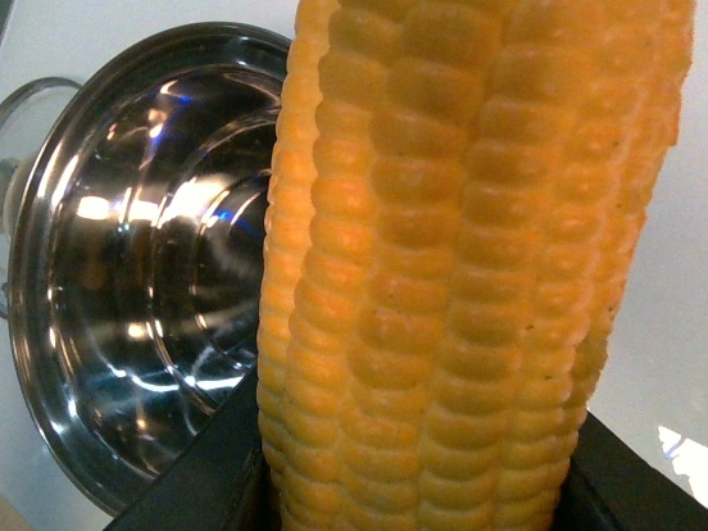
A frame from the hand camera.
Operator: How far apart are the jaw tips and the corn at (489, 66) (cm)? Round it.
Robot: 6 cm in a straight line.
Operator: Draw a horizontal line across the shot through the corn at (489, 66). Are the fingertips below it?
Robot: Yes.
